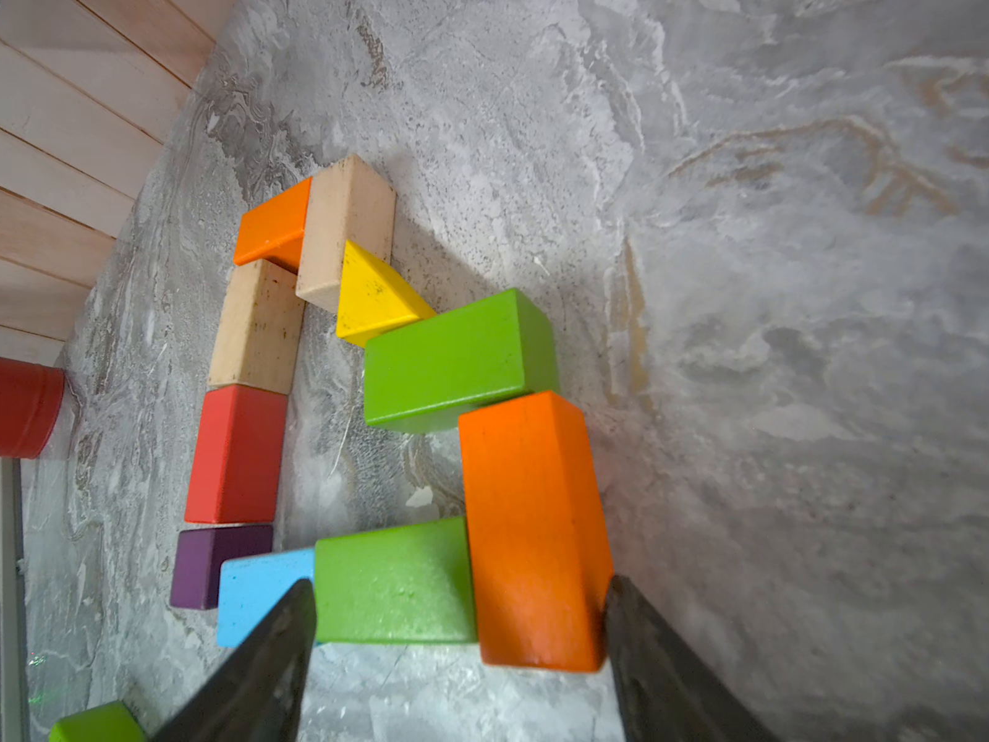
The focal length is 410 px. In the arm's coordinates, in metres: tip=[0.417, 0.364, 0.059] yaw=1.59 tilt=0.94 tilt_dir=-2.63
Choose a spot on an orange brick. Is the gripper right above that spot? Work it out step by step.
Orange brick: at (534, 525)
Spot straight below the gripper: (488, 595)
Offset right in the picture ~ 0.014 m
Offset up in the picture ~ 0.016 m
Picture right, in the arm's axes = (cos(yaw), sin(yaw)) = (cos(1.59), sin(1.59)) = (-0.019, 1.000)
Picture up, in the arm's axes = (-sin(yaw), cos(yaw)) = (-1.000, -0.019)
Move = offset right * picture right + offset up * picture up = 0.014 * (-0.019, 1.000) + 0.016 * (-1.000, -0.019) = (-0.016, 0.014) m
New position = tip + move = (0.417, 0.364) + (-0.016, 0.014) = (0.401, 0.378) m
Length of the move = sqrt((-0.016)**2 + 0.014**2) = 0.021 m
Lined up (within 0.02 m)? 0.021 >= 0.02, so no
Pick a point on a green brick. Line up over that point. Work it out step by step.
Green brick: at (453, 360)
Spot straight below the gripper: (488, 595)
Offset right in the picture ~ -0.011 m
Offset up in the picture ~ 0.060 m
Picture right, in the arm's axes = (cos(yaw), sin(yaw)) = (cos(1.59), sin(1.59)) = (-0.019, 1.000)
Picture up, in the arm's axes = (-sin(yaw), cos(yaw)) = (-1.000, -0.019)
Move = offset right * picture right + offset up * picture up = -0.011 * (-0.019, 1.000) + 0.060 * (-1.000, -0.019) = (-0.060, -0.012) m
New position = tip + move = (0.417, 0.364) + (-0.060, -0.012) = (0.357, 0.352) m
Length of the move = sqrt((-0.060)**2 + (-0.012)**2) = 0.061 m
Lined up already (within 0.02 m)? 0.061 >= 0.02, so no
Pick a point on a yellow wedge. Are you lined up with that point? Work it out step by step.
Yellow wedge: at (374, 298)
Spot straight below the gripper: (488, 595)
Offset right in the picture ~ -0.045 m
Offset up in the picture ~ 0.088 m
Picture right, in the arm's axes = (cos(yaw), sin(yaw)) = (cos(1.59), sin(1.59)) = (-0.019, 1.000)
Picture up, in the arm's axes = (-sin(yaw), cos(yaw)) = (-1.000, -0.019)
Move = offset right * picture right + offset up * picture up = -0.045 * (-0.019, 1.000) + 0.088 * (-1.000, -0.019) = (-0.087, -0.047) m
New position = tip + move = (0.417, 0.364) + (-0.087, -0.047) = (0.330, 0.317) m
Length of the move = sqrt((-0.087)**2 + (-0.047)**2) = 0.099 m
Lined up (within 0.02 m)? 0.099 >= 0.02, so no
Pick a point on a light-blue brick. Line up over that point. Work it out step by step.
Light-blue brick: at (259, 592)
Spot straight below the gripper: (488, 595)
Offset right in the picture ~ -0.096 m
Offset up in the picture ~ -0.008 m
Picture right, in the arm's axes = (cos(yaw), sin(yaw)) = (cos(1.59), sin(1.59)) = (-0.019, 1.000)
Picture up, in the arm's axes = (-sin(yaw), cos(yaw)) = (-1.000, -0.019)
Move = offset right * picture right + offset up * picture up = -0.096 * (-0.019, 1.000) + (-0.008) * (-1.000, -0.019) = (0.010, -0.096) m
New position = tip + move = (0.417, 0.364) + (0.010, -0.096) = (0.427, 0.268) m
Length of the move = sqrt(0.010**2 + (-0.096)**2) = 0.097 m
Lined up already (within 0.02 m)? 0.097 >= 0.02, so no
